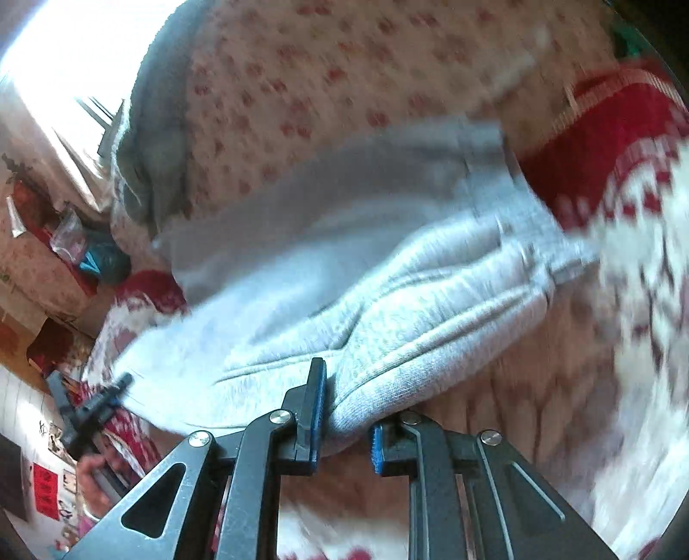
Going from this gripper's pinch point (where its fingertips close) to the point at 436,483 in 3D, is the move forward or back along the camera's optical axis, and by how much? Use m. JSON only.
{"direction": "back", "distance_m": 0.083}

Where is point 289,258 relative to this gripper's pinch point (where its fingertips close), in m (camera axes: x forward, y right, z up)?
(0.212, -0.069, 0.087)

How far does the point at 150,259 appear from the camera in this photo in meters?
0.665

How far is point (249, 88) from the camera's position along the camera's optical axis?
0.318 m

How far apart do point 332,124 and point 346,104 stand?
3.6 cm

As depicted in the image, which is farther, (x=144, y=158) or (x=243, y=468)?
(x=144, y=158)

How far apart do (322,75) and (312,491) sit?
0.493 metres

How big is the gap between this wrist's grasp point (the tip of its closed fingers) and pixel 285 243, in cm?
27.8

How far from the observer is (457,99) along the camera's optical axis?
0.237m

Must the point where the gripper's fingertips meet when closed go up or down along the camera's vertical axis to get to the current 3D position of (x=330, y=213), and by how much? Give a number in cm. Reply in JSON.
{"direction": "up", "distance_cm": 14.8}

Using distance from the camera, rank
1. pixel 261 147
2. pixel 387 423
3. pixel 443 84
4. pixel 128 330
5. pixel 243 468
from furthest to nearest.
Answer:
pixel 128 330 > pixel 261 147 > pixel 443 84 > pixel 387 423 > pixel 243 468

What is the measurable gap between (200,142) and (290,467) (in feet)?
1.834

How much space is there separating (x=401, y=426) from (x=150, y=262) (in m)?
0.871

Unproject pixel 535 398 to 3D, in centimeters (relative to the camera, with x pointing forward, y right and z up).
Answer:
(13.0, 12.7, -6.6)

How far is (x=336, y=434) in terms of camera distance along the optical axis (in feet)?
0.274

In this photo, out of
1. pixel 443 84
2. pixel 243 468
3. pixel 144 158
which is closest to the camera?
pixel 243 468

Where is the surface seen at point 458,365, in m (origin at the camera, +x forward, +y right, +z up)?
(0.086, 0.042, -0.024)

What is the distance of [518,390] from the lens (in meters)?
0.140

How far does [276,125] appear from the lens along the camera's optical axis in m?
0.346

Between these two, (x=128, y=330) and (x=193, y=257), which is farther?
(x=128, y=330)

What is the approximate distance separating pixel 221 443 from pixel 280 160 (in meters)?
0.408

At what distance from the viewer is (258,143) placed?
1.219 ft

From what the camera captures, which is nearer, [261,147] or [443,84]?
[443,84]

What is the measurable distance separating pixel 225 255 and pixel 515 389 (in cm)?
45.7

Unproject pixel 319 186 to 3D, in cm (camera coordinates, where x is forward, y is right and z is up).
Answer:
(35.4, -3.1, 15.8)

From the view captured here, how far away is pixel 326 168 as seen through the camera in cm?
34.4

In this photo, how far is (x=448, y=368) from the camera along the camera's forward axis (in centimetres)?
8.5
